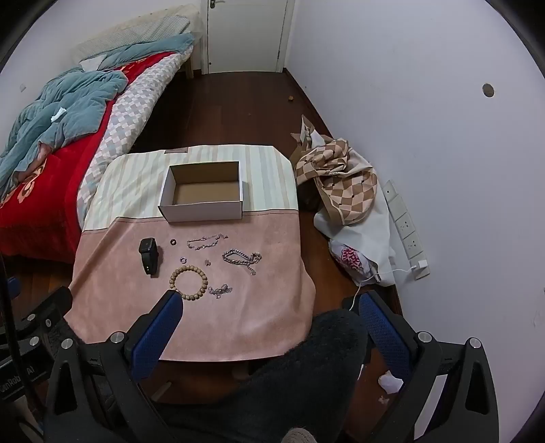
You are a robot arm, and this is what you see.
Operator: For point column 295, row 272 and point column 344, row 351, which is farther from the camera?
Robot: point column 295, row 272
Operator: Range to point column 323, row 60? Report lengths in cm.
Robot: approx. 111.8 centimeters
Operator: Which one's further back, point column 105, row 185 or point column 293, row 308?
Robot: point column 105, row 185
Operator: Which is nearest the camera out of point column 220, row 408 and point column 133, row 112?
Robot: point column 220, row 408
